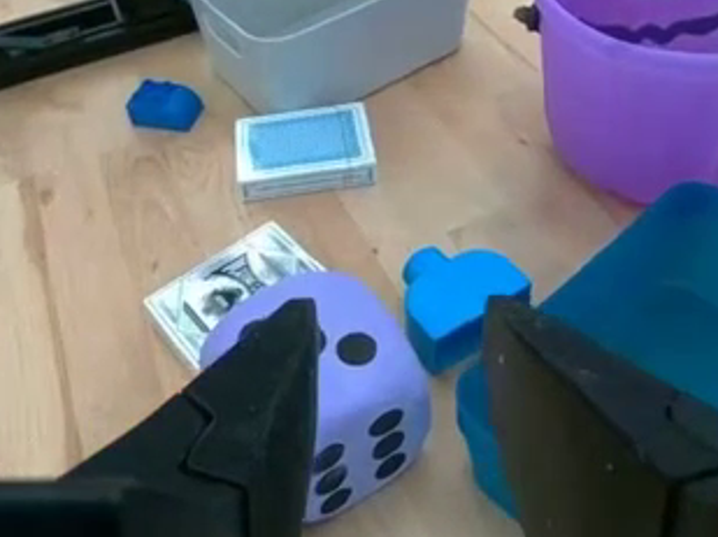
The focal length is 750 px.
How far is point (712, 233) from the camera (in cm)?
38.6
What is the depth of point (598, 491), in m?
0.070
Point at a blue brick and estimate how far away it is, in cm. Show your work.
Position in the image: (163, 108)
Opposite edges: (129, 101), (200, 109)
Size in pixels = √((200 - 129)² + (109 - 101)²) = 71 px
Actual size ≈ 5.4 cm
Depth = focal length × actual size / size in pixels = 750 × 5.4 / 71 = 57.0 cm
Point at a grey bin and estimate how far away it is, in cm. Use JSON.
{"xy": [333, 22], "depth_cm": 49.8}
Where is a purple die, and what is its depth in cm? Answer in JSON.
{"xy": [375, 382], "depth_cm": 30.2}
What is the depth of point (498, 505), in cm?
33.6
